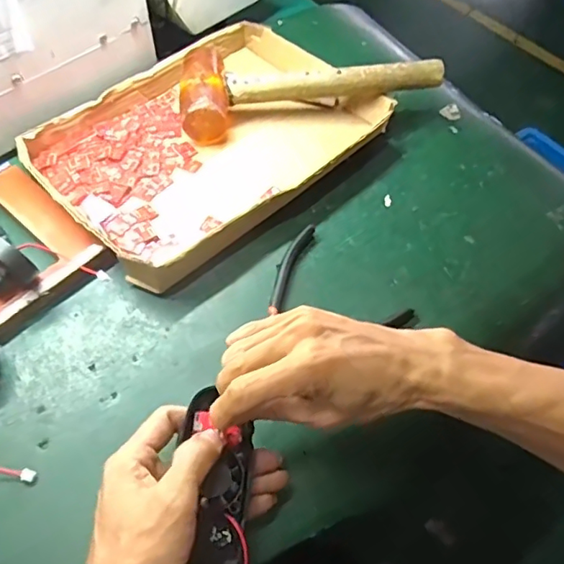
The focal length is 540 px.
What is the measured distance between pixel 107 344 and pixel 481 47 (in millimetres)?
2104

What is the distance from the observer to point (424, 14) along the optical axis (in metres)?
2.291

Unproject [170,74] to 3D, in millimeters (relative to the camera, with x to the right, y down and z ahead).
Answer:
(-125, -233, 607)

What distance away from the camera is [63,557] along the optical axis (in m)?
0.369

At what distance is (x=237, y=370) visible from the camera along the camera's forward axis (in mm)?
340

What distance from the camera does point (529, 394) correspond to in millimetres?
346

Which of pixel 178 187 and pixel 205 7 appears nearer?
pixel 178 187

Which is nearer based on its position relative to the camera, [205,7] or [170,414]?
[170,414]

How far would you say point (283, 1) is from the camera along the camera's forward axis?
72.7 centimetres

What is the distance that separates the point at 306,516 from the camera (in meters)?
0.388

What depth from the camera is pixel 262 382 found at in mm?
315

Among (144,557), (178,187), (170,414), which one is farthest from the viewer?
(178,187)

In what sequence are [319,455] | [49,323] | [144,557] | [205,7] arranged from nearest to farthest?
[144,557], [319,455], [49,323], [205,7]

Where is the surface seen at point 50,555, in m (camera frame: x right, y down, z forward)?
(-0.158, 0.186, 0.369)

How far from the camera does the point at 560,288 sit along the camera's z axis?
49.8 cm

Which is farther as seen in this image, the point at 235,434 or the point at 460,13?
the point at 460,13

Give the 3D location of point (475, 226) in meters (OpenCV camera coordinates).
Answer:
(0.188, -0.053, 0.524)

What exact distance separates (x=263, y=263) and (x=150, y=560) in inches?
10.79

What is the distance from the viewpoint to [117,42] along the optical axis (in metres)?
0.565

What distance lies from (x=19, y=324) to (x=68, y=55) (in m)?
0.268

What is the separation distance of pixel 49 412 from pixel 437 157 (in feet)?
1.456

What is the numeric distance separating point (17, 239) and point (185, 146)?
0.189 meters

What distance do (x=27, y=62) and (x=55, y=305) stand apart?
231 millimetres
